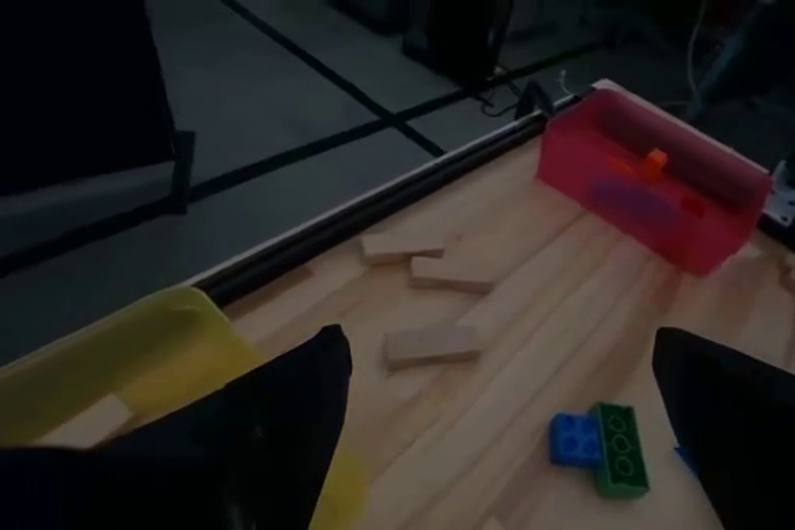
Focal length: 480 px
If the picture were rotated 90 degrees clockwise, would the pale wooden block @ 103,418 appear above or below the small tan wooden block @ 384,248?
Above

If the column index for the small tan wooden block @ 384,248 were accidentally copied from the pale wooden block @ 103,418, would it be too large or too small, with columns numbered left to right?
Too small

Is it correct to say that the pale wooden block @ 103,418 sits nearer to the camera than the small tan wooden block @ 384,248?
Yes

